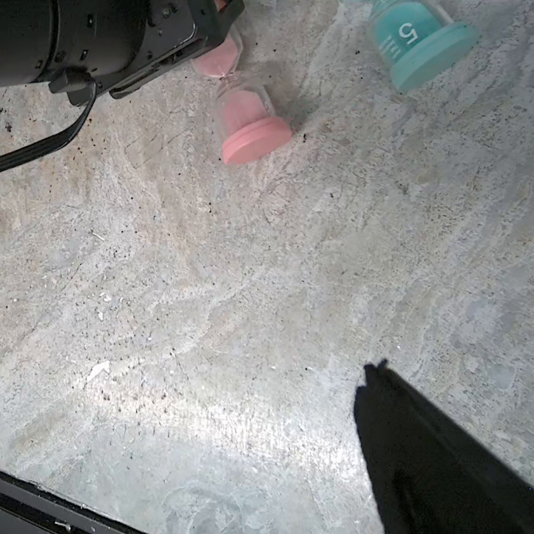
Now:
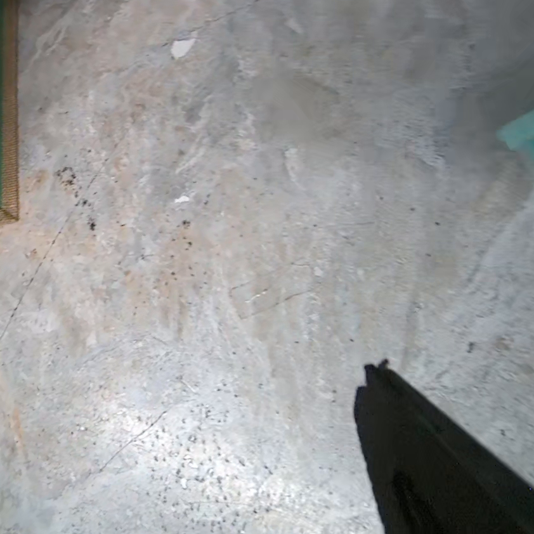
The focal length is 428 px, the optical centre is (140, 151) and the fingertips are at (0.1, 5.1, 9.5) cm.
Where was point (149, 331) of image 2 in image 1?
[64, 201]
